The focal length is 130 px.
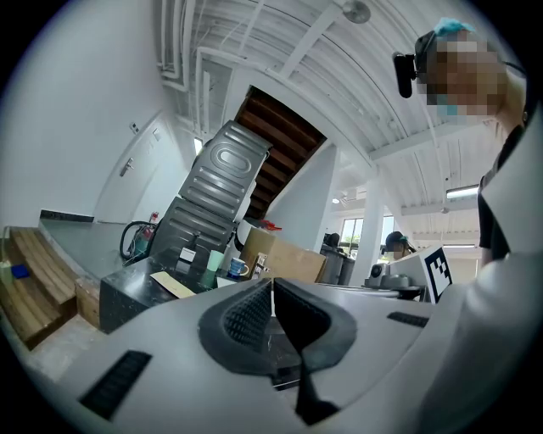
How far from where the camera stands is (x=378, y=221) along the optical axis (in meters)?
1.26

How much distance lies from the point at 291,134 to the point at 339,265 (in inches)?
67.40

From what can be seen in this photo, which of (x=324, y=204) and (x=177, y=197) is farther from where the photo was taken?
(x=324, y=204)

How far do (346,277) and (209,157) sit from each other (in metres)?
1.95

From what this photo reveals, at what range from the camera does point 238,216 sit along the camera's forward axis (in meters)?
0.91

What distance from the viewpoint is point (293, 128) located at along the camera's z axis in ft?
4.44

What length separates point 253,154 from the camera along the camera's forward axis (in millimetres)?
935

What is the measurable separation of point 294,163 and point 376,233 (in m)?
1.41

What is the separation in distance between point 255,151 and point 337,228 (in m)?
4.51

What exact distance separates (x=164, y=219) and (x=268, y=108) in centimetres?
150.0

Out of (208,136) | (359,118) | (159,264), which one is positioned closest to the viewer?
(159,264)

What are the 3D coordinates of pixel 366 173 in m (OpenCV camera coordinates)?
(1.318, -0.604, 1.485)

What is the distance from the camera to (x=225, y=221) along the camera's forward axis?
32.84 inches

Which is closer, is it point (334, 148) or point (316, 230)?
point (316, 230)

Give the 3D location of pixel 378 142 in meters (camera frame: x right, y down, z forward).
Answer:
(1.340, -0.929, 1.189)

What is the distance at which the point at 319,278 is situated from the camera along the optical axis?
2.812 feet

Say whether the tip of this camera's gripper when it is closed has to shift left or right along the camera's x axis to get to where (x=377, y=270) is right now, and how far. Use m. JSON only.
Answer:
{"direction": "right", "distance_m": 0.122}

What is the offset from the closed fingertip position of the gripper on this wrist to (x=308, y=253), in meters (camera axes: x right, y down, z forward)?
(0.234, 0.187, 0.701)

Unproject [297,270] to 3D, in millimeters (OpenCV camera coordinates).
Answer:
(164, 347, 774)

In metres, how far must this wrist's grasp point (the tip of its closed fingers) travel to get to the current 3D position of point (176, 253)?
0.59

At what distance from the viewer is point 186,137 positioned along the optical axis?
2.14m

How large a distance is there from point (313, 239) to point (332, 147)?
3.926 ft

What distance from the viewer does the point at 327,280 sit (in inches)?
48.18

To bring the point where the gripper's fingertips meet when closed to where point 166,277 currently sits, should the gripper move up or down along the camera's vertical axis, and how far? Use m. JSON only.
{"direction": "down", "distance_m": 0.101}

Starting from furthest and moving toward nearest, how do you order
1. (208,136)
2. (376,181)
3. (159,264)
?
(208,136), (376,181), (159,264)

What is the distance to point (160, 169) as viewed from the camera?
1.90 m
